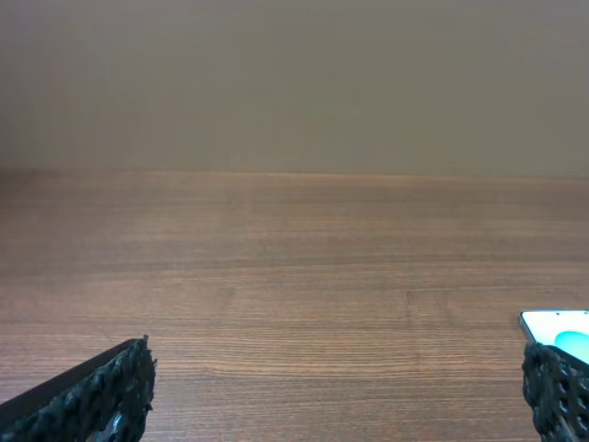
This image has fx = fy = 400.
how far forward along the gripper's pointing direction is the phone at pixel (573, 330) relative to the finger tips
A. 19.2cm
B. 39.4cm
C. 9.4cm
A.
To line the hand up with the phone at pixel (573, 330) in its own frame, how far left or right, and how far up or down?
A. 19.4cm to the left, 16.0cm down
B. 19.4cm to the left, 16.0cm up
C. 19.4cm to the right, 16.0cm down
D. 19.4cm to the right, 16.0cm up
C.
